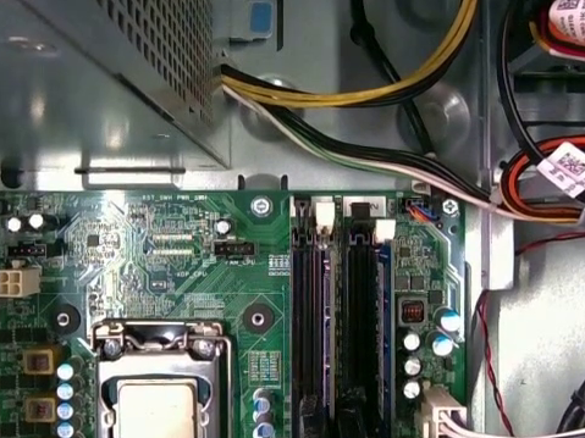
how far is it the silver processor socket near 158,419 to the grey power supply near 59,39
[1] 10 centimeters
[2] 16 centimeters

[2]

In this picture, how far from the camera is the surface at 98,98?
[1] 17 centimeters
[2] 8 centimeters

[2]

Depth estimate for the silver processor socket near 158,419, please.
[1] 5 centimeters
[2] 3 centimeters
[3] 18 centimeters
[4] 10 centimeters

[3]

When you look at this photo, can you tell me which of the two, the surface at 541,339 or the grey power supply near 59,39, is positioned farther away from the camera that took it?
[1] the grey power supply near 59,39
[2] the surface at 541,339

[2]

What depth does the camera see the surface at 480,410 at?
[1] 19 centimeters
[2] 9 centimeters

[1]

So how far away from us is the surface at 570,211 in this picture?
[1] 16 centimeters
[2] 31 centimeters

[1]

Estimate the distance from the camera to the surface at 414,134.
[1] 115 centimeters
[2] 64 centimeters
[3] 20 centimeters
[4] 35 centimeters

[3]

